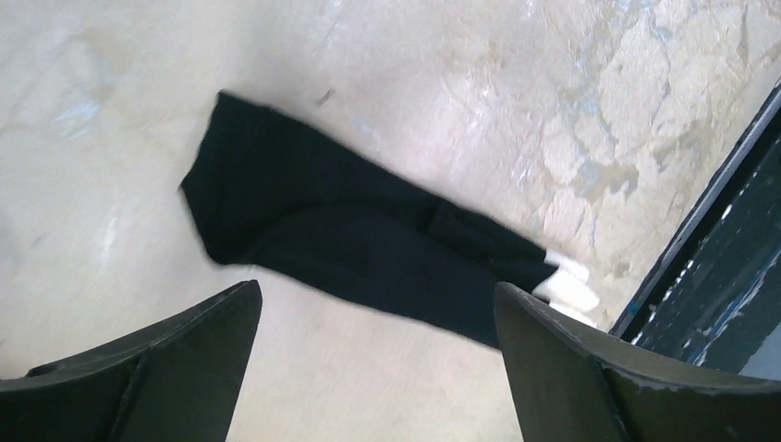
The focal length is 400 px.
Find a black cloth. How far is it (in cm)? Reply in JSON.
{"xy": [305, 212], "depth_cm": 21.1}
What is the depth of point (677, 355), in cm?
31.2
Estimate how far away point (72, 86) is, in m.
0.183
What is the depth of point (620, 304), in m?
0.290
